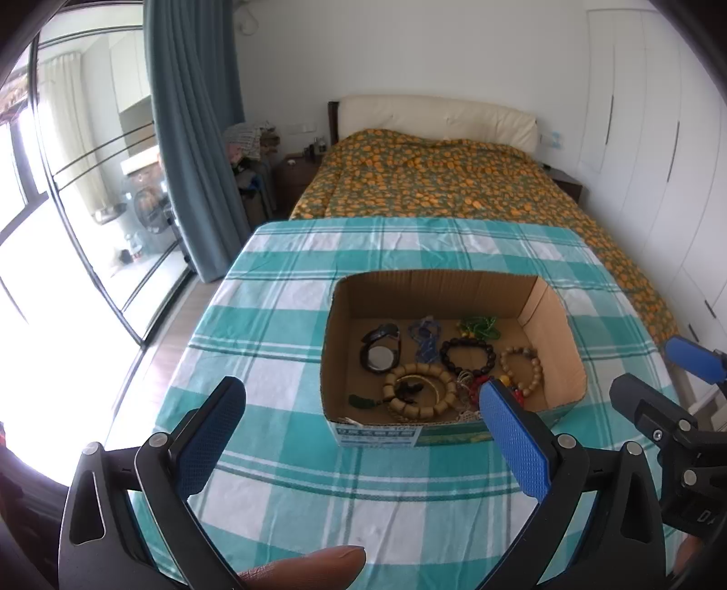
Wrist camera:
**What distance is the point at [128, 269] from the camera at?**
About 77.3 in.

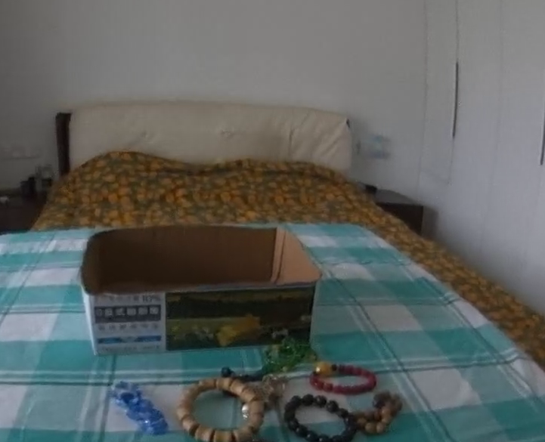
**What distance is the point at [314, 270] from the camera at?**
About 23.9 in.

